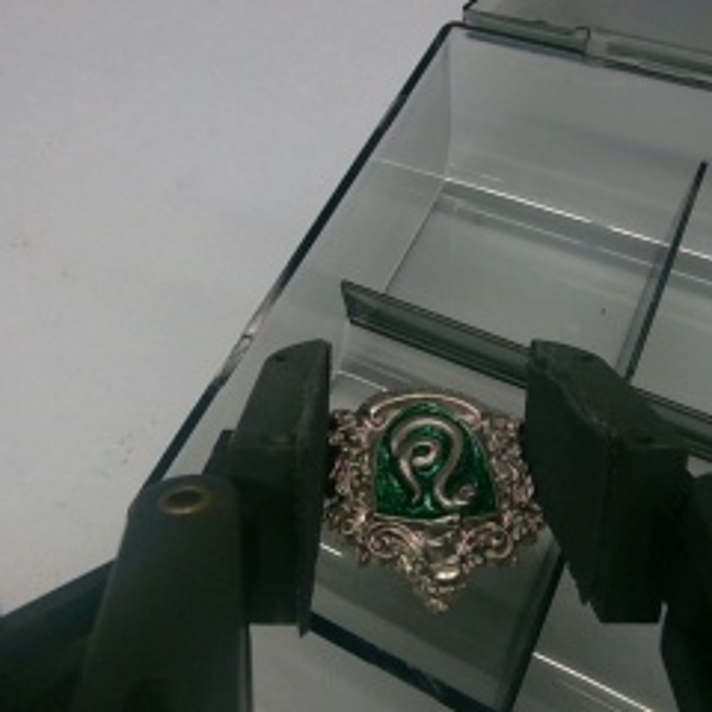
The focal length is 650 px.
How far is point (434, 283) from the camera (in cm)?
16.2
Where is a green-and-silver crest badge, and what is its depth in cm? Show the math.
Location: (431, 508)
Edges: (330, 501), (532, 501)
Size in the image = 532 − 330 = 202 px
Physical size ≈ 2.9 cm
Depth = focal length × physical size / size in the image = 650 × 2.9 / 202 = 9.3 cm
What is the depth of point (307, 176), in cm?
18.7
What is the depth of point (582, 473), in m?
0.08
